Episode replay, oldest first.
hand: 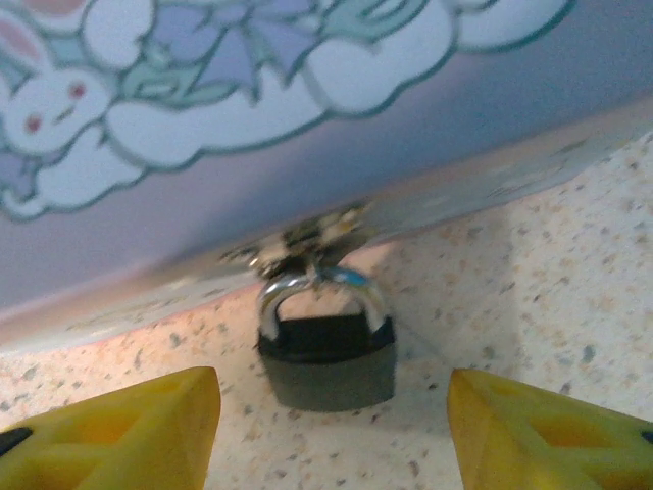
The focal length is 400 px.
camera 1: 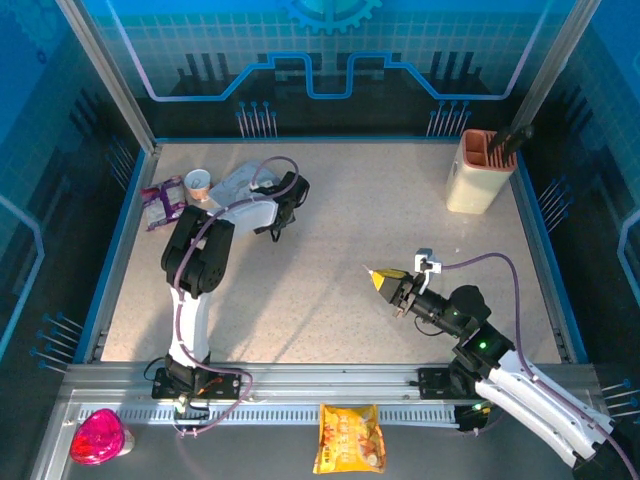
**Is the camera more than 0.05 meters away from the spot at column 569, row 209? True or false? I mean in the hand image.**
true

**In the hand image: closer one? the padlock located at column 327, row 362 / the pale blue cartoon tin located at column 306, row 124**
The pale blue cartoon tin is nearer.

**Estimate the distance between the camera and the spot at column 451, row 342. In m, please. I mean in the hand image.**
I'd say 0.11 meters.

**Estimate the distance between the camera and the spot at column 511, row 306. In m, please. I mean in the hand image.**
Its depth is about 0.11 meters.

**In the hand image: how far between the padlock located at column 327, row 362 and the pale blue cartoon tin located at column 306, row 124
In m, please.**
Roughly 0.06 meters.

